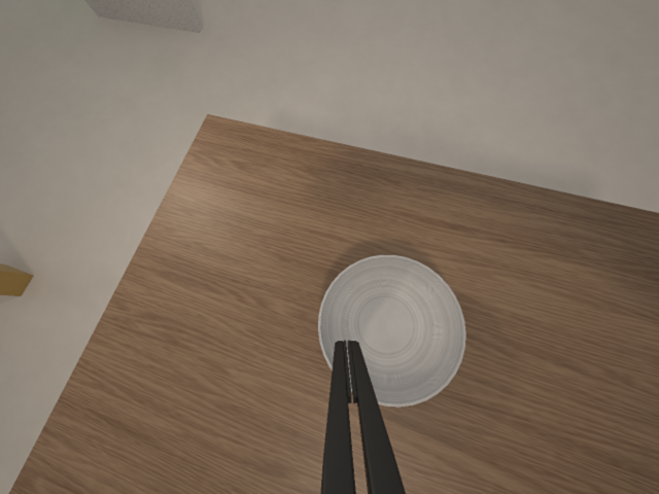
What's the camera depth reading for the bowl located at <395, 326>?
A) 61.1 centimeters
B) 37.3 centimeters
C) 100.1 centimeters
B
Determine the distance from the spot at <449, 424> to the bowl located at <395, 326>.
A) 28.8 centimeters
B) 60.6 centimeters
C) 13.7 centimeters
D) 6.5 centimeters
C
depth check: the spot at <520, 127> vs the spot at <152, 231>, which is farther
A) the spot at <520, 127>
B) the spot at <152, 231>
A
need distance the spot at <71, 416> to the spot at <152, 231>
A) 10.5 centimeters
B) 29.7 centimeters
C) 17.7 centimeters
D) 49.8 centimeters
B
